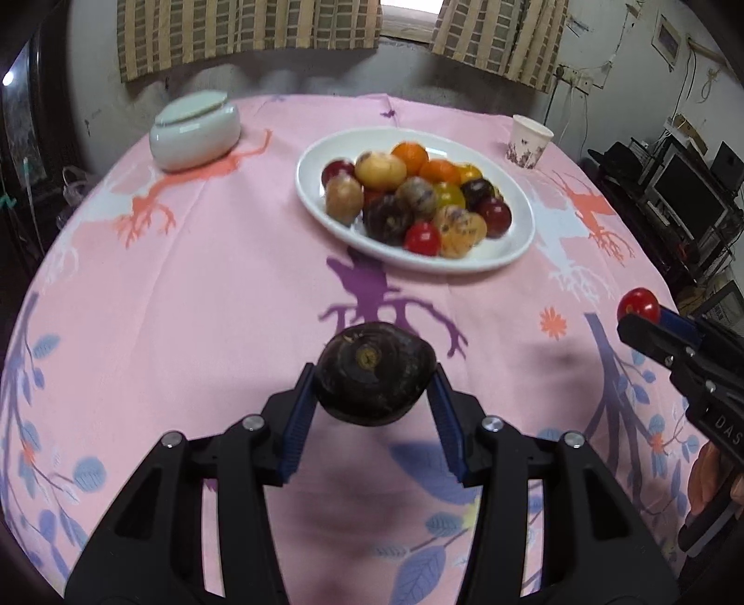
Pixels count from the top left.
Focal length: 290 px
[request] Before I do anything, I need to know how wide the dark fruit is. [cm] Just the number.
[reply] 4.2
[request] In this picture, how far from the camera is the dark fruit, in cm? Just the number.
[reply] 10.3
